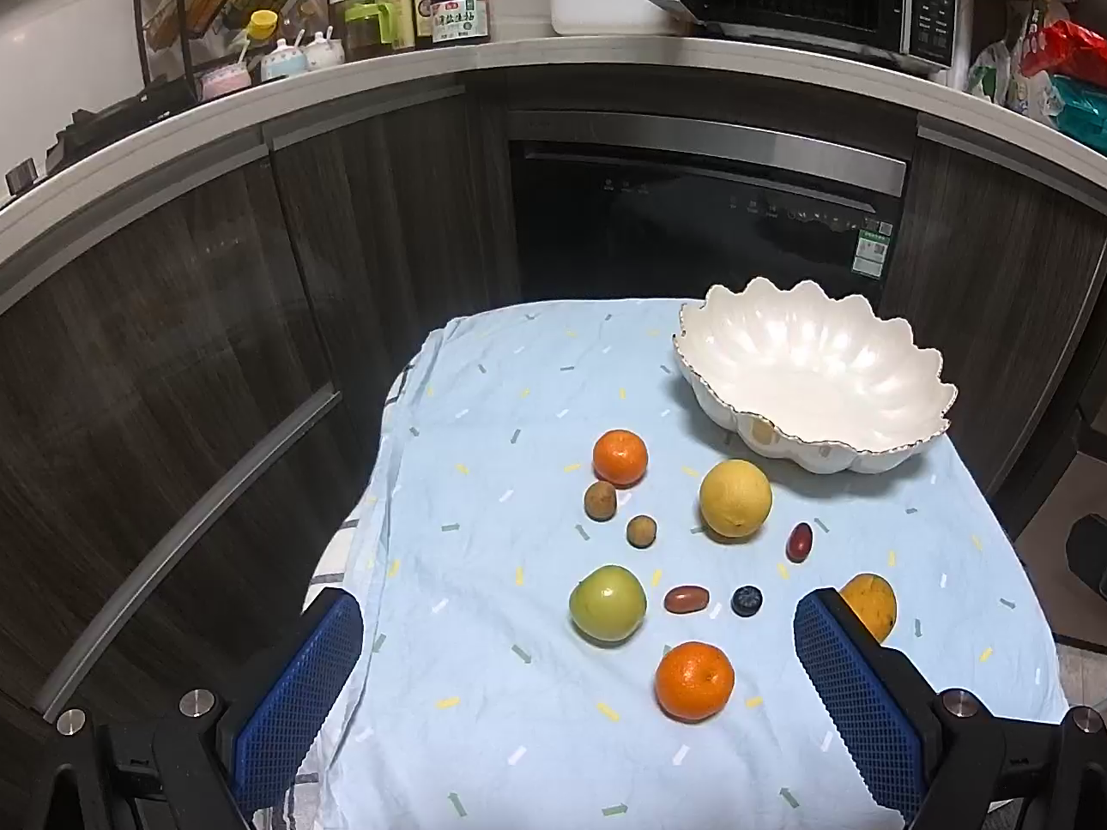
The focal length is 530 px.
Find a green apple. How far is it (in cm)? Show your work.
Pixel: (606, 600)
Endpoints: (582, 631), (635, 578)
Span in the image = √((635 − 582)² + (631 − 578)²) = 75 px
True span ≈ 4.6 cm
Depth = focal length × true span ÷ span in the image = 530 × 4.6 ÷ 75 = 32.5 cm
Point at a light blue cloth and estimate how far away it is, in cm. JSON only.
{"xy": [491, 751], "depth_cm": 26.9}
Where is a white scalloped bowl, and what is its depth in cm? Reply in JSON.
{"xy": [820, 383], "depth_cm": 51.3}
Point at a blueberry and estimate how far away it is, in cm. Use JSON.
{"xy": [748, 596], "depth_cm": 33.4}
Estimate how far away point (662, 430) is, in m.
0.475
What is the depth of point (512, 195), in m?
0.793
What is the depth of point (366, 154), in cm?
54.9
